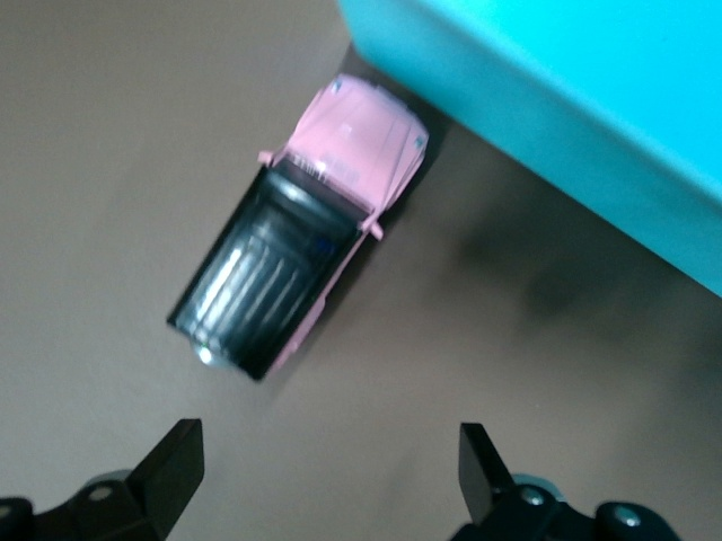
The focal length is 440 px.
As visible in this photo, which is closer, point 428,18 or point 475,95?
point 428,18

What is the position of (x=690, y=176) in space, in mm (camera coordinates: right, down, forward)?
(66, -19, 88)

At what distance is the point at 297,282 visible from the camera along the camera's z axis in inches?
5.12

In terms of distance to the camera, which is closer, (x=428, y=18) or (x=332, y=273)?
(x=428, y=18)

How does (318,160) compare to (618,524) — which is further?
(318,160)

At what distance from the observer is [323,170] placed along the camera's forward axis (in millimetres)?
130

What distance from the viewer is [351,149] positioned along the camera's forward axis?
13.2 cm

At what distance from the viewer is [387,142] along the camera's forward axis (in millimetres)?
133

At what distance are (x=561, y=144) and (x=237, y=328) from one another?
10.4 centimetres

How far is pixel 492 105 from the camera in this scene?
11.3 centimetres

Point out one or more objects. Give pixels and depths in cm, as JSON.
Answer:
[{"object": "bin wall", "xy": [542, 124], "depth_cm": 10.6}, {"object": "jeep", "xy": [305, 271], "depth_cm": 13.0}]

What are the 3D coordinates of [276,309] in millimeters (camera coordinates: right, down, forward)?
(-26, 11, 131)

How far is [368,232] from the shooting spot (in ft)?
0.48

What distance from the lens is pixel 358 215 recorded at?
131mm

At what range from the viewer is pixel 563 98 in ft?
0.29

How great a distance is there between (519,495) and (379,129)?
107 mm

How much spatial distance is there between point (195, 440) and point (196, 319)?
4.3 cm
